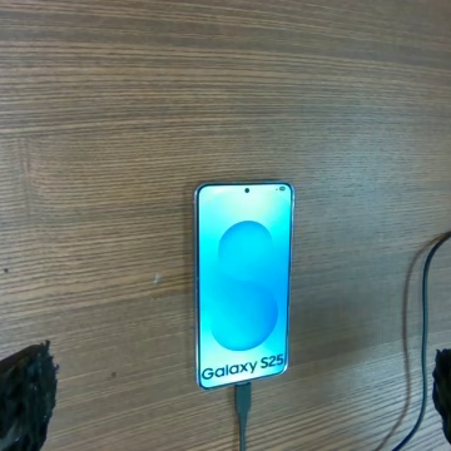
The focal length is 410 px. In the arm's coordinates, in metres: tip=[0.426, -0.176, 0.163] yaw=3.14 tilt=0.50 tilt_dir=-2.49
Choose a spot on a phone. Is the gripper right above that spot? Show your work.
Phone: pixel (244, 211)
Spot straight below the gripper: (139, 238)
Gap right in the picture: about 0.069 m
Gap up in the picture: about 0.015 m
Picture right, in the arm's axes = (cos(yaw), sin(yaw)) = (cos(3.14), sin(3.14)) = (-1.000, 0.002)
Picture up, in the arm's axes = (-sin(yaw), cos(yaw)) = (-0.002, -1.000)
Move = gap right * picture right + gap up * picture up = 0.069 * (-1.000, 0.002) + 0.015 * (-0.002, -1.000) = (-0.069, -0.015) m
Goal = tip + move = (0.426, -0.176) + (-0.069, -0.015) = (0.357, -0.191) m
Length of the move = sqrt((-0.069)^2 + (-0.015)^2) = 0.071 m
Lined up (within 0.02 m)? 0.071 >= 0.02, so no
